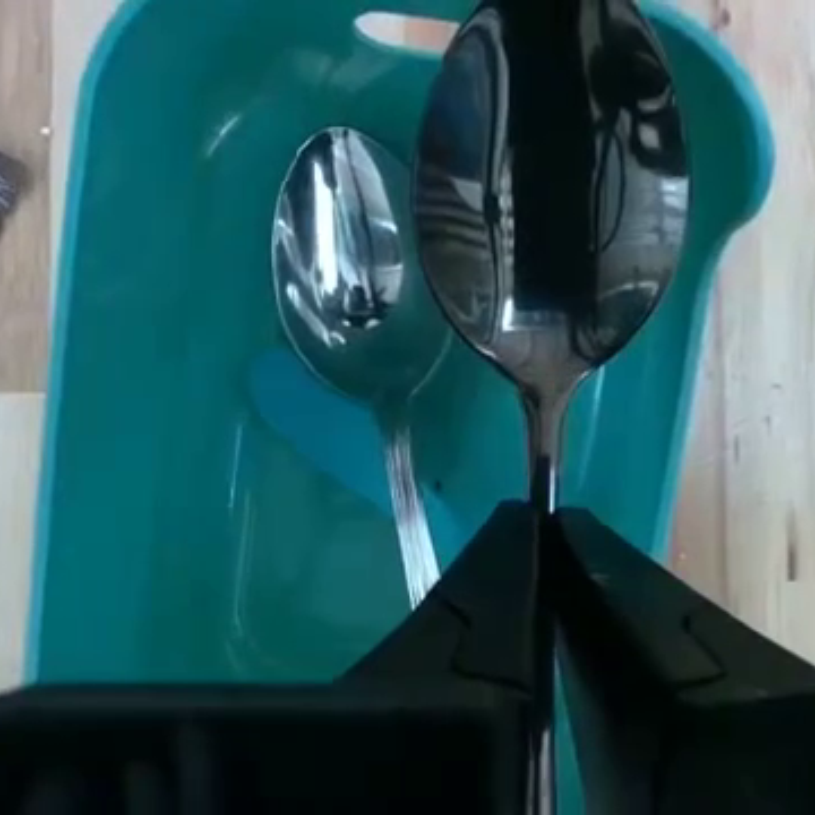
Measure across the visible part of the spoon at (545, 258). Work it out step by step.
Real size ≈ 3.4 cm
Edge pixels: (422, 258), (678, 258)
Size in the image = 678 − 422 = 256 px
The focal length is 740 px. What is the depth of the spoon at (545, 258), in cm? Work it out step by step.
Depth = focal length × real size / size in the image = 740 × 3.4 / 256 = 9.8 cm
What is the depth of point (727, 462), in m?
0.178
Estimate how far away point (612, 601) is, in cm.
7.3
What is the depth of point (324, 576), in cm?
17.4
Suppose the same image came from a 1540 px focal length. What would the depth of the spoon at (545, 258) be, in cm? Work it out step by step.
Depth = focal length × real size / size in the image = 1540 × 3.4 / 256 = 20.5 cm
